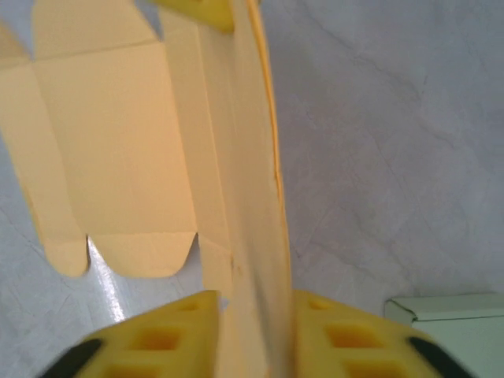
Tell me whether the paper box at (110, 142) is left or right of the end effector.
left

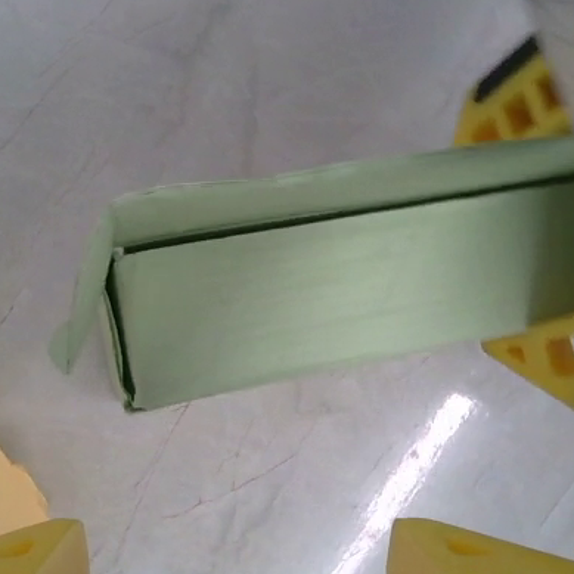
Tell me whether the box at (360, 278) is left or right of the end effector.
right

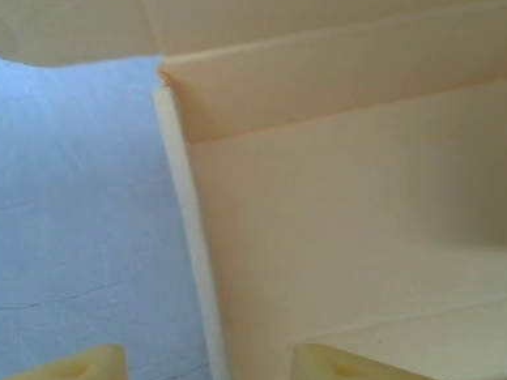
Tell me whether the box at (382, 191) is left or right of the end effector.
right

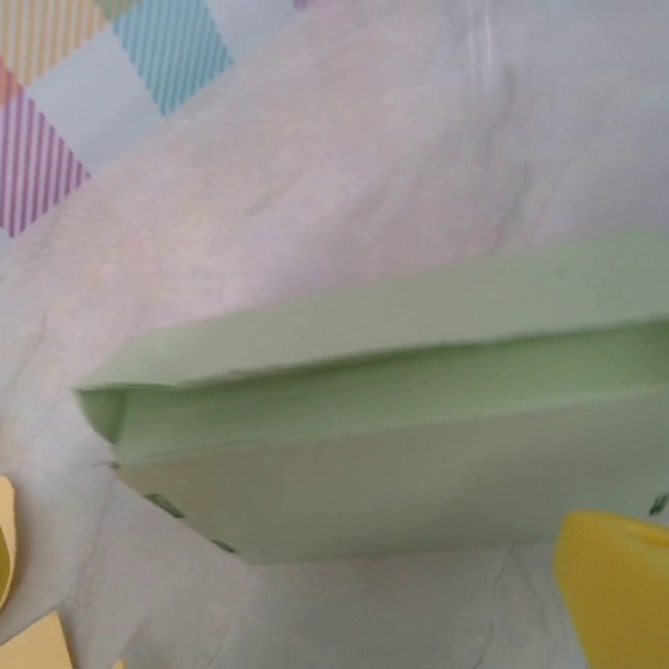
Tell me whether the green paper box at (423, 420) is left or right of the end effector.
right

